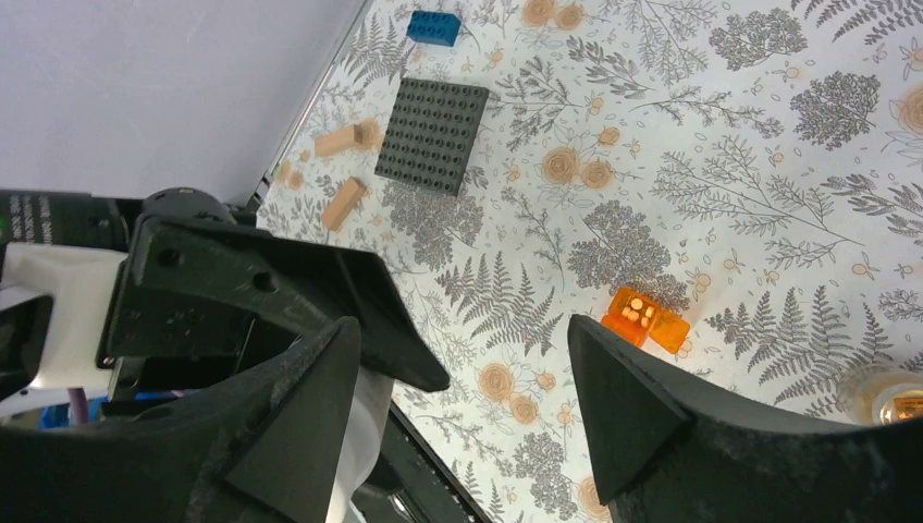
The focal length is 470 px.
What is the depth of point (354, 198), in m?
0.623
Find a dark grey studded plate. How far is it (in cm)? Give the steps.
Position in the image: (433, 133)
Edge pixels: (415, 185), (446, 81)
Apparent size = sqrt((446 - 415)^2 + (185 - 81)^2) = 109 px
True size: about 12.9 cm
Depth = focal length * true size / apparent size = 470 * 12.9 / 109 = 55.6 cm
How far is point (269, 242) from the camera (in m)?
0.194
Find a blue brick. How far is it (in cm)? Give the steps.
Position in the image: (433, 26)
Edge pixels: (409, 24), (459, 31)
Apparent size = sqrt((459 - 409)^2 + (31 - 24)^2) = 50 px
True size: about 6.4 cm
Depth = focal length * true size / apparent size = 470 * 6.4 / 50 = 60.2 cm
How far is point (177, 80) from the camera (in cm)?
62.4
